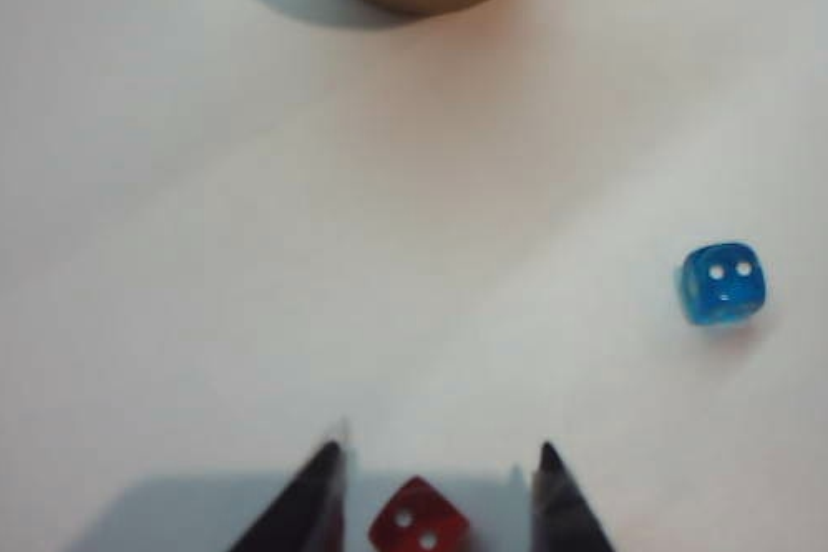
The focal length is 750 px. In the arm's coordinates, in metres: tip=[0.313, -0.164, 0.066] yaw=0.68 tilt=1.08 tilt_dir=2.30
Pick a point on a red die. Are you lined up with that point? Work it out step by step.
Red die: pixel (422, 532)
Spot straight below the gripper: (460, 503)
Gap right in the picture ≈ -0.006 m
Gap up in the picture ≈ -0.004 m
Picture right, in the arm's axes = (cos(yaw), sin(yaw)) = (cos(0.68), sin(0.68)) = (0.778, 0.629)
Picture up, in the arm's axes = (-sin(yaw), cos(yaw)) = (-0.629, 0.778)
Move = gap right · picture right + gap up · picture up = -0.006 · (0.778, 0.629) + (-0.004) · (-0.629, 0.778) = (-0.002, -0.007) m
Goal = tip + move = (0.313, -0.164) + (-0.002, -0.007) = (0.311, -0.171) m
Distance to move = √((-0.002)² + (-0.007)²) = 0.007 m
Lined up (within 0.02 m)? 0.007 < 0.02, so yes
